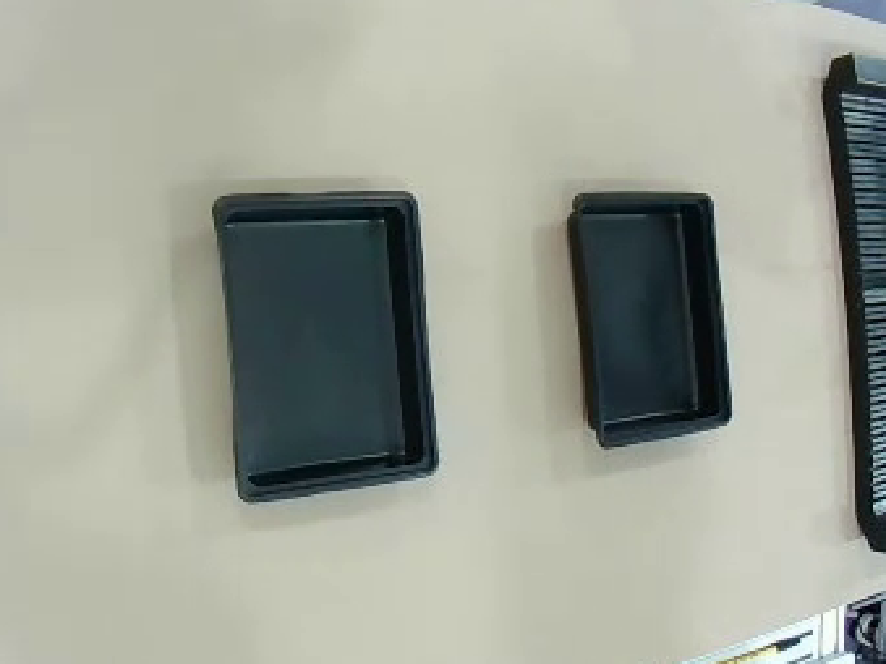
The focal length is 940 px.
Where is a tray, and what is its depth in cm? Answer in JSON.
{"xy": [333, 398], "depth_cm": 62.7}
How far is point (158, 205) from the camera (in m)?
0.571
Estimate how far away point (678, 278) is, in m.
0.747
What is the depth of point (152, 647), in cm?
58.5
